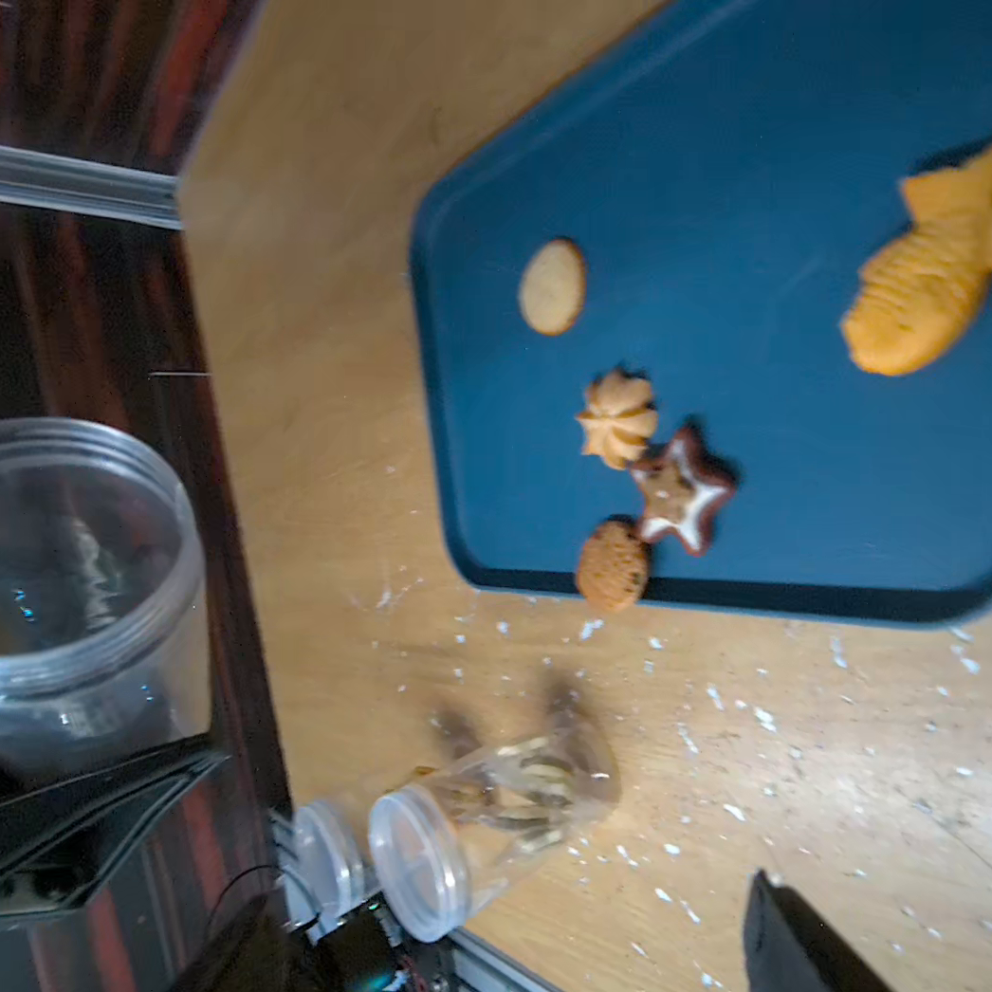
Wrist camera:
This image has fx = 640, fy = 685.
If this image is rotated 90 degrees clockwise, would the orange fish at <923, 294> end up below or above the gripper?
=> Below.
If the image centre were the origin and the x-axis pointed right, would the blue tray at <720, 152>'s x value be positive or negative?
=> Positive.
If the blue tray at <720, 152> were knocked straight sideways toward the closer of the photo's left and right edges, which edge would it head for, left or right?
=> Right.
